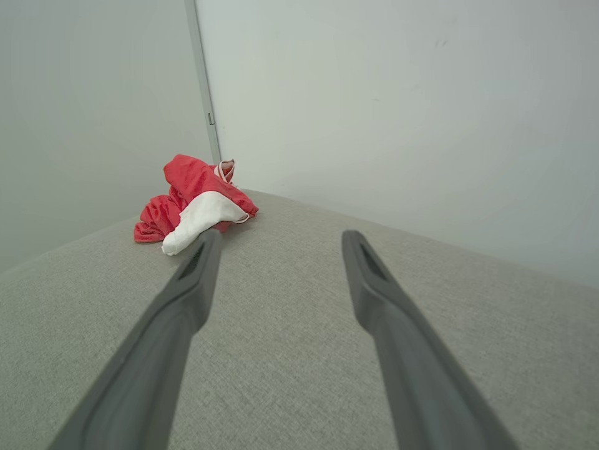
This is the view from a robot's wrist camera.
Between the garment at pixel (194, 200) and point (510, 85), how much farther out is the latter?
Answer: 6.1 centimeters
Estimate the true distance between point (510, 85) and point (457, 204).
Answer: 20.2 centimeters
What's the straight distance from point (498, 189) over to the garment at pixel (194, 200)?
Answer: 48.4 centimeters
